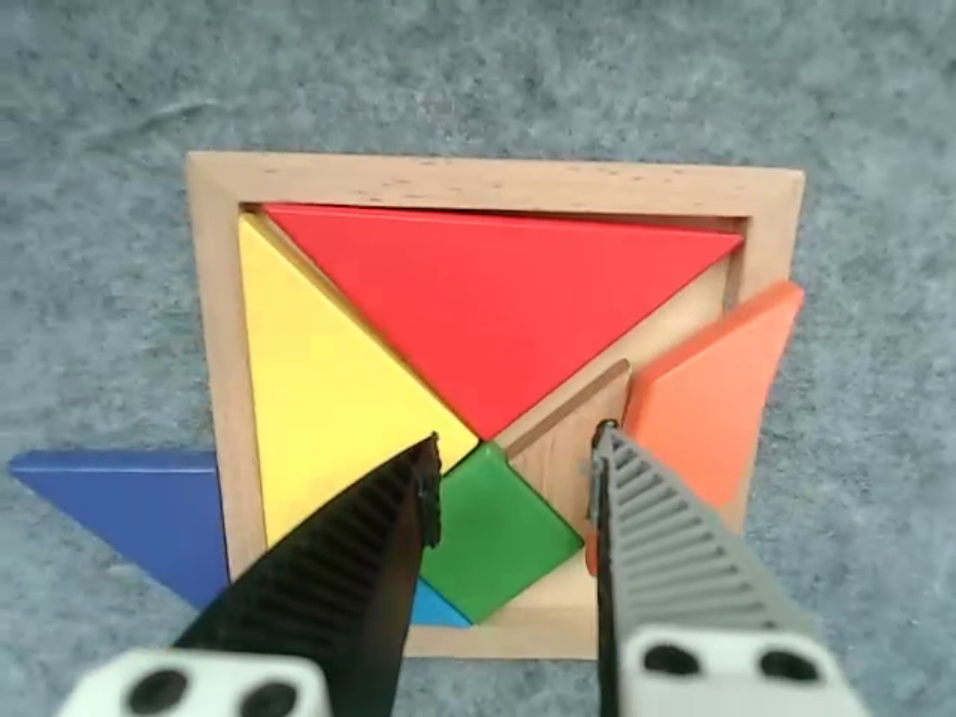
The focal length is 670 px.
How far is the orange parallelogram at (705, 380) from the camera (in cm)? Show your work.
Actual span ≈ 2.6 cm
Opposite edges: (649, 364), (766, 398)
Span in pixels = √((766 - 649)² + (398 - 364)²) = 122 px
Depth = focal length × actual span / span in pixels = 670 × 2.6 / 122 = 14.3 cm
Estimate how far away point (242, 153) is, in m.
0.130
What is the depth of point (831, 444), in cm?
15.9
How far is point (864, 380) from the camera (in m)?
0.154
